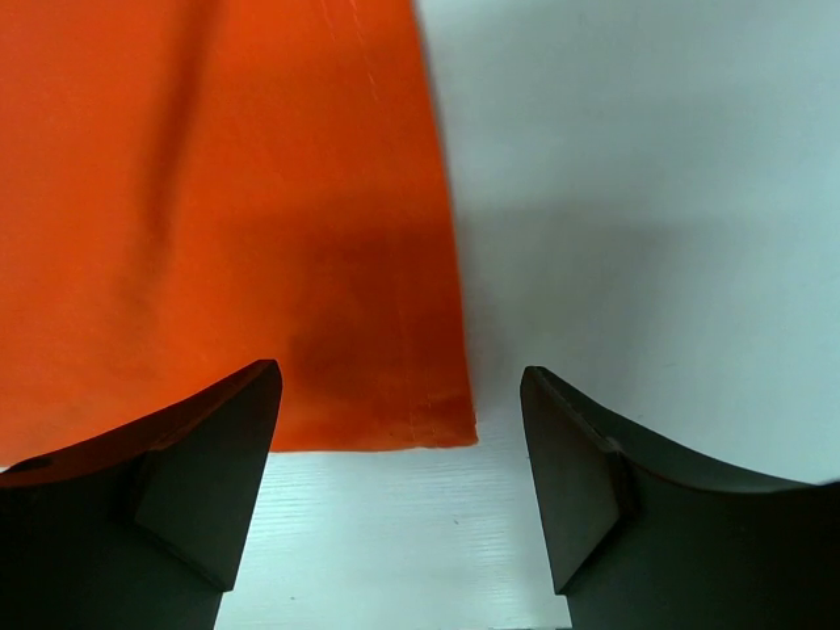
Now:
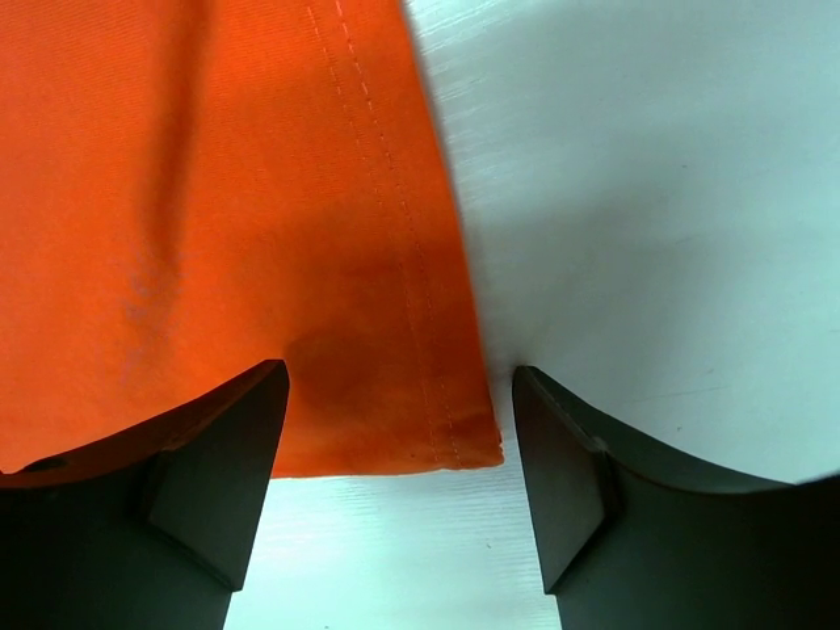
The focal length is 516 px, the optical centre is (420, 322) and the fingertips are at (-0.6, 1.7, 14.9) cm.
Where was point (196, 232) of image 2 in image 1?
[192, 210]
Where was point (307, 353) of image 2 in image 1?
[294, 334]
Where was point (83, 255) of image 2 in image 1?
[75, 227]
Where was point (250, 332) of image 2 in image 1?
[238, 310]
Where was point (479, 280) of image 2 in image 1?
[467, 268]
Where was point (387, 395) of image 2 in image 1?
[369, 376]
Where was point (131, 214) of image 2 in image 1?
[128, 190]
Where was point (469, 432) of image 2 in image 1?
[446, 413]
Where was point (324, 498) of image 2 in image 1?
[299, 472]
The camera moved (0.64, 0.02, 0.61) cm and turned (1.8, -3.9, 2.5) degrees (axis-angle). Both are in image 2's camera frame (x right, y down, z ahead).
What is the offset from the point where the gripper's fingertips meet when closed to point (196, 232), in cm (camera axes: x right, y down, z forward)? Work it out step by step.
In image 1: (192, 210)
Lens distortion: small
Without the rotation = (192, 210) rotated by (-1.8, 3.9, -2.5) degrees = (230, 239)
Shift in x = 230 - 196 = 34 px
Pixels from centre = 230 - 420 = -190 px
Depth = (focal length · move right - pixels from centre · move ahead) / shift = (516 · 0.64 - (-190) · 0.61) / 34 = (330.24 - (-115.9)) / 34 = 446.14 / 34 = 13.1 cm
Right of the camera = (x - centre x) · depth / focal length = (196 - 420) · 13.1 / 516 = -5.7 cm
Down from the camera = (y - centre y) · depth / focal length = (232 - 322) · 13.1 / 516 = -2.3 cm
Offset = (right, down, depth) - fingertips = (-5.7, -2.3, 13.1) - (-0.6, 1.7, 14.9) = (-5.1, -4.0, -1.8) cm
Between the fingers? no
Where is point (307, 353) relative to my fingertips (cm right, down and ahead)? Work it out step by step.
In image 1: (294, 334)
Lens distortion: small
Without the rotation = (294, 334) rotated by (-1.8, 3.9, -2.5) degrees = (331, 355)
Shift in x = 331 - 307 = 24 px
Pixels from centre = 331 - 420 = -89 px
Depth = (focal length · move right - pixels from centre · move ahead) / shift = (516 · 0.64 - (-89) · 0.61) / 24 = (330.24 - (-54.29)) / 24 = 384.53 / 24 = 16.0 cm
Right of the camera = (x - centre x) · depth / focal length = (307 - 420) · 16.0 / 516 = -3.5 cm
Down from the camera = (y - centre y) · depth / focal length = (353 - 322) · 16.0 / 516 = 1.0 cm
Offset = (right, down, depth) - fingertips = (-3.5, 1.0, 16.0) - (-0.6, 1.7, 14.9) = (-2.9, -0.7, 1.1) cm
Between the fingers? maybe
